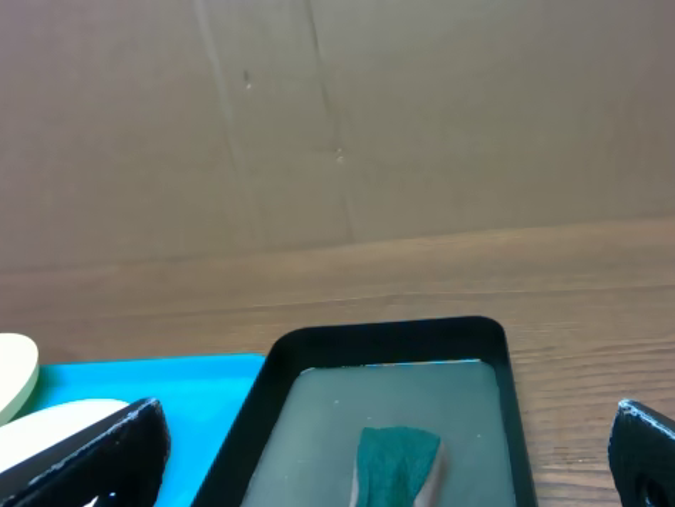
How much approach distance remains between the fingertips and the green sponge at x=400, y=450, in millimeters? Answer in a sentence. The gripper's remaining advance to be level with the green sponge at x=400, y=450 is 133 mm.
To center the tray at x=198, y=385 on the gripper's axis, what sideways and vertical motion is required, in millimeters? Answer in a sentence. The in-plane displacement from the gripper axis to the tray at x=198, y=385 amounts to 170 mm to the left and 207 mm down.
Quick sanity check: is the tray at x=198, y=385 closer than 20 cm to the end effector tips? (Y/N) N.
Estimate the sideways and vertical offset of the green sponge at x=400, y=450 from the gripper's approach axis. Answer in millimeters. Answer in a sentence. In the gripper frame, pointing the fingers straight at the green sponge at x=400, y=450 calls for a shift of 8 mm to the right and 153 mm down.
